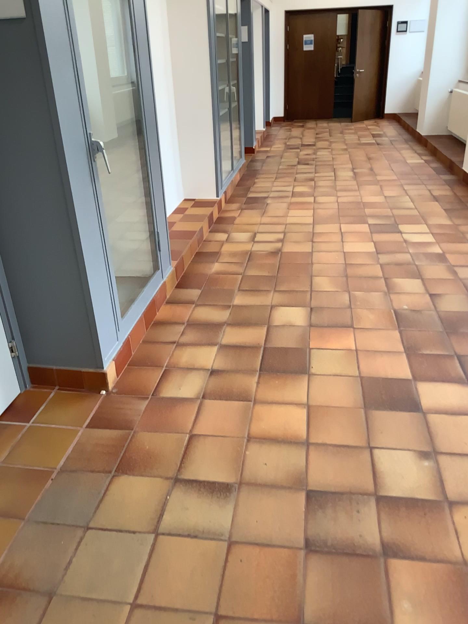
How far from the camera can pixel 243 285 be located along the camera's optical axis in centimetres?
360

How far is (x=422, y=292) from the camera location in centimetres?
341

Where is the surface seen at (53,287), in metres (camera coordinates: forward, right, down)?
(2.33, -0.81, -0.08)

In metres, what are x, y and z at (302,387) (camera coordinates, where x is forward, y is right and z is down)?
(2.48, 0.33, 0.40)

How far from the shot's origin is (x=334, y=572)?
1.59 meters

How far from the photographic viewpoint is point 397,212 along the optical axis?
497cm

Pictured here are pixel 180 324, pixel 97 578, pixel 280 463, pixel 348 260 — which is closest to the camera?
pixel 97 578

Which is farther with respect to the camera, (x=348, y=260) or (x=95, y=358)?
(x=348, y=260)

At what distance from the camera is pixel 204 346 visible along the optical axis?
288 centimetres

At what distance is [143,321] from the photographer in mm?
3105

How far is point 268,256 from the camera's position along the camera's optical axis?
4086 millimetres

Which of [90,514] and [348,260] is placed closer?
[90,514]

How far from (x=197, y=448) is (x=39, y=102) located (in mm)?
1494

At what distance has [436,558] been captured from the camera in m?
1.63

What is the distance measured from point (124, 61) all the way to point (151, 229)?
102 centimetres

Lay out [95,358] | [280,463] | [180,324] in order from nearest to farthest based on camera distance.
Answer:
[280,463], [95,358], [180,324]

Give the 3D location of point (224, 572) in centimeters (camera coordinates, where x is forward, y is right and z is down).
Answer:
(161, -3, 83)

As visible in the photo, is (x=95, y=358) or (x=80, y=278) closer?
(x=80, y=278)

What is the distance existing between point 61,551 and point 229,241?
3.07 m

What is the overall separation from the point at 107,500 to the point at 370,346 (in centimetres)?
160

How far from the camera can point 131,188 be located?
319cm

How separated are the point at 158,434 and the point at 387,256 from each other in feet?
8.30

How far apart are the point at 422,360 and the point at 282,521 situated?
1.28 m
